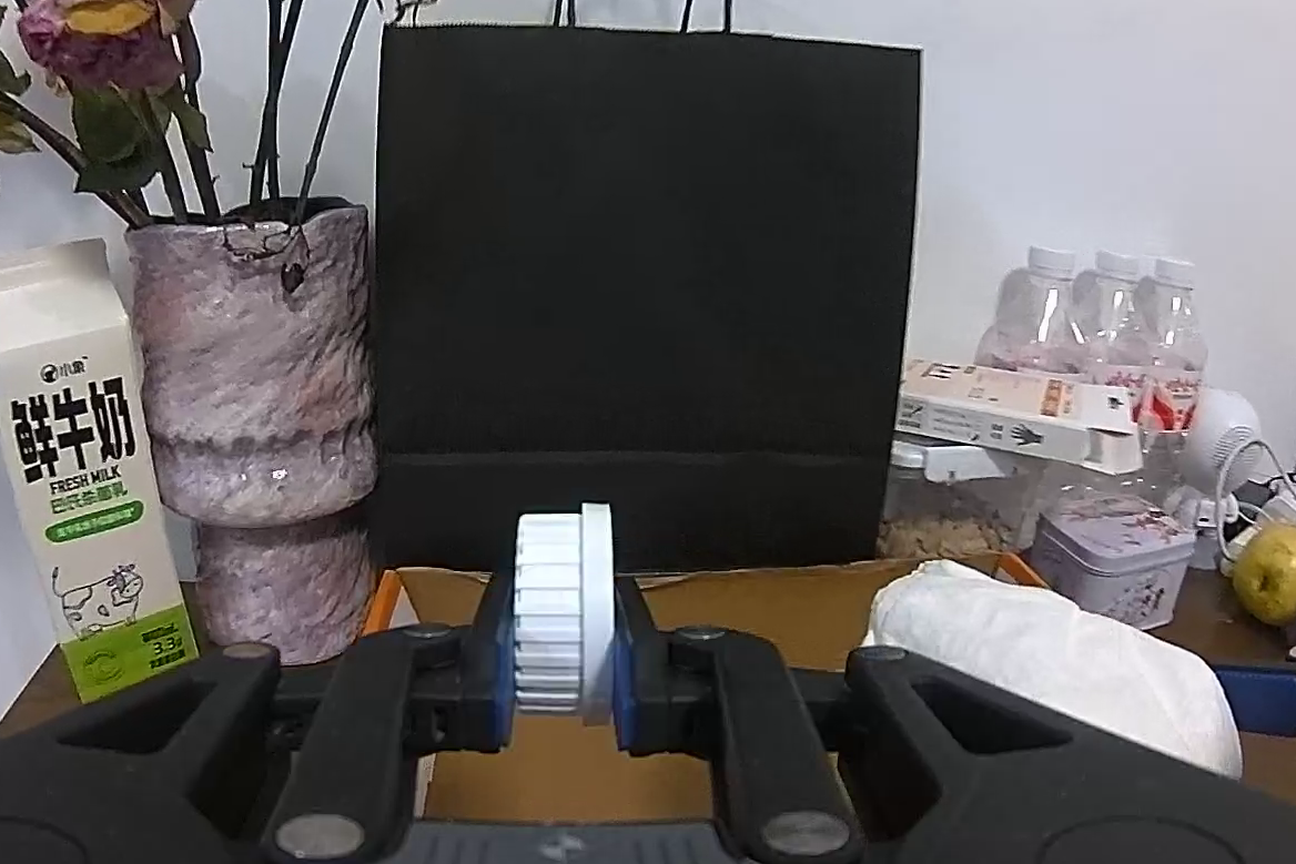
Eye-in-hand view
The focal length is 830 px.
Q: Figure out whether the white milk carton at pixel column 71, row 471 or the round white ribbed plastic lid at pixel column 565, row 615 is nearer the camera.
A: round white ribbed plastic lid
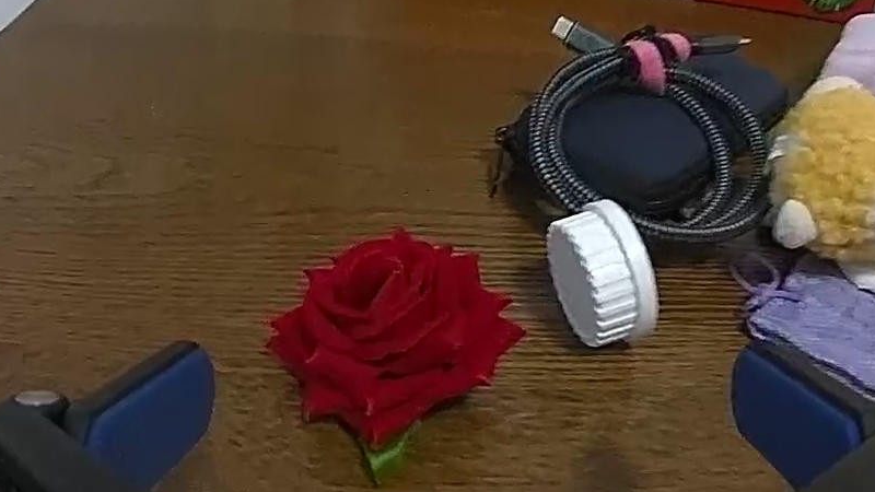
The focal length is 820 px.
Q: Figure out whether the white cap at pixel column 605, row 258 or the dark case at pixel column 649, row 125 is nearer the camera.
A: white cap
